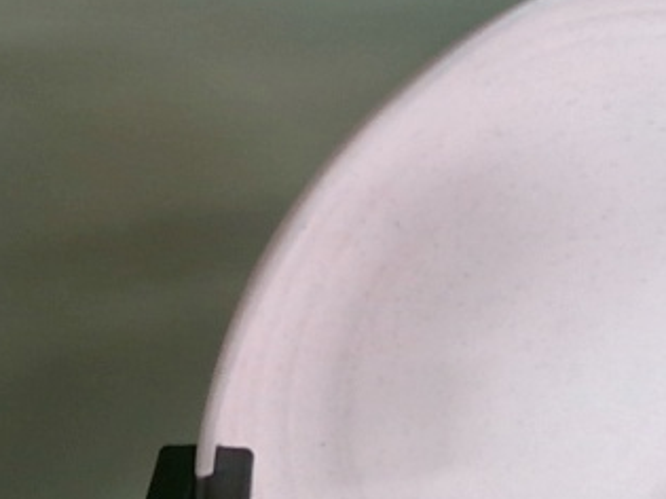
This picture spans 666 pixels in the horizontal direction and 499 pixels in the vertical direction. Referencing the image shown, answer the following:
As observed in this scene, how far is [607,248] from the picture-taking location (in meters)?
0.192

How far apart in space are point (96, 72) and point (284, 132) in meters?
0.086

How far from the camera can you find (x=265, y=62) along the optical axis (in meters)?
0.344

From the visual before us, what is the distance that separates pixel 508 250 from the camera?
182mm

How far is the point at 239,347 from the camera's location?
160 mm

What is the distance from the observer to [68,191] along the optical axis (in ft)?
1.054

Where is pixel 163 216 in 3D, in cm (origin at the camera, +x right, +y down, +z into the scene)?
(-7.2, -1.4, 34.3)

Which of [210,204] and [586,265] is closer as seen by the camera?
[586,265]

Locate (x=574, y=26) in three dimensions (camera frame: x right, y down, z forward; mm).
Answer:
(47, -44, 163)

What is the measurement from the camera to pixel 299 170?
36.6 cm

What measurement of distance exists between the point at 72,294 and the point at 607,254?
0.731 feet

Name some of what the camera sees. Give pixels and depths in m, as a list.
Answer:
- plate [586,339]: 0.200 m

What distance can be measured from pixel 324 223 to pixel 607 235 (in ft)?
0.225

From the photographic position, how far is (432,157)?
16.6cm

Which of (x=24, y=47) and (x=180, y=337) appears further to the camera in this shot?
(x=180, y=337)

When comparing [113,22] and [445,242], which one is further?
[113,22]

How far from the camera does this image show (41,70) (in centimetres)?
30.3

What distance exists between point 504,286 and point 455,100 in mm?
46
